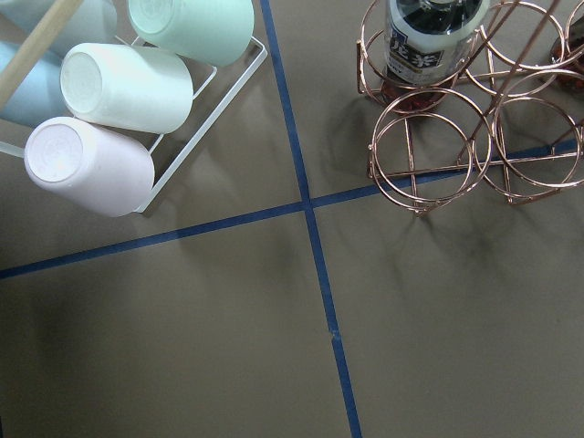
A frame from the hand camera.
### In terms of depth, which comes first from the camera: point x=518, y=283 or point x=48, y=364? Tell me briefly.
I'd say point x=518, y=283.

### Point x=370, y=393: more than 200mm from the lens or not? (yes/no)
Yes.

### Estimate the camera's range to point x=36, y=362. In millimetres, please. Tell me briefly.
Around 477mm.

